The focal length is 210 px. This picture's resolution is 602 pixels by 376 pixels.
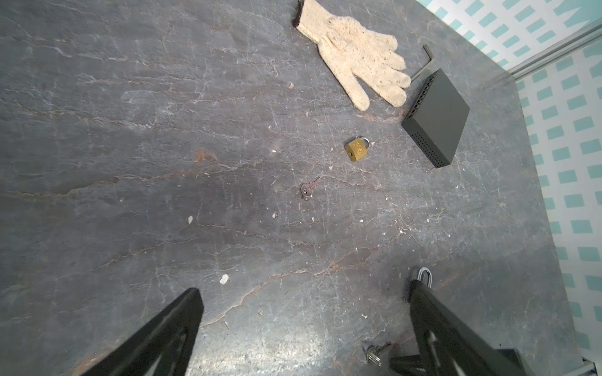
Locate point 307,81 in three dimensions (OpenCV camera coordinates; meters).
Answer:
(0.003, -0.128, 0.286)

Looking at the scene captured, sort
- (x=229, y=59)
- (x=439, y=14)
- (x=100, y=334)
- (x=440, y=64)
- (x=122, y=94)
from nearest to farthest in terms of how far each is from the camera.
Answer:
(x=100, y=334), (x=122, y=94), (x=229, y=59), (x=440, y=64), (x=439, y=14)

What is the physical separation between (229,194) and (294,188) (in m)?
0.071

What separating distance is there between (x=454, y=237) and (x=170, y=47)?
1.530 feet

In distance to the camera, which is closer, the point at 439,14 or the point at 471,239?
the point at 471,239

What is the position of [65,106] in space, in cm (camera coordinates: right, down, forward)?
(-19.6, -5.7, 17.1)

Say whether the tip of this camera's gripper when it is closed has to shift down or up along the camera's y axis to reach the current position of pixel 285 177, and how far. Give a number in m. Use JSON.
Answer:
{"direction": "up", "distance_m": 0.055}

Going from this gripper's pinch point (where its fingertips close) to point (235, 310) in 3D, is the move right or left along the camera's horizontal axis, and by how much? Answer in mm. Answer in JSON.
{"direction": "left", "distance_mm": 62}

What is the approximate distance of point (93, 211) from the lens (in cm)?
16.5

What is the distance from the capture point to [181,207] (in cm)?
19.1

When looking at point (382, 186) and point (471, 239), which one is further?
point (471, 239)

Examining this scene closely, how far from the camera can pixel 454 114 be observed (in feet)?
1.274

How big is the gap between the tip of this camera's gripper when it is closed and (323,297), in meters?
0.154

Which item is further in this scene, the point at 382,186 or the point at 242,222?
the point at 382,186

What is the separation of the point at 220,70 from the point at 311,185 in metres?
0.159

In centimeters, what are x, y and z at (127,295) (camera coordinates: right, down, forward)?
(-13.8, 8.2, 16.3)

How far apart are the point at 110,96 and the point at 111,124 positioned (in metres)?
0.025

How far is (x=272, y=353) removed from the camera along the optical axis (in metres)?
0.197

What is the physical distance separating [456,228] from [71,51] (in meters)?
0.526

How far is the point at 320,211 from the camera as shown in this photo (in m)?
0.252

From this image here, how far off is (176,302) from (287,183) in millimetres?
170

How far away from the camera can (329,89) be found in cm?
30.1

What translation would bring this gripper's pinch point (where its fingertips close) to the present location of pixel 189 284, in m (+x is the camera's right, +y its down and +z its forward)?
(-0.099, 0.032, 0.087)

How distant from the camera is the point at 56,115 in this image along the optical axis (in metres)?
0.168

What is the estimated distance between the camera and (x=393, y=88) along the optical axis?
0.346 meters

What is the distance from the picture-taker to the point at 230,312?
190 mm

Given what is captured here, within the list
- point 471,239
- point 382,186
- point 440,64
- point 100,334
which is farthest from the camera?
point 440,64
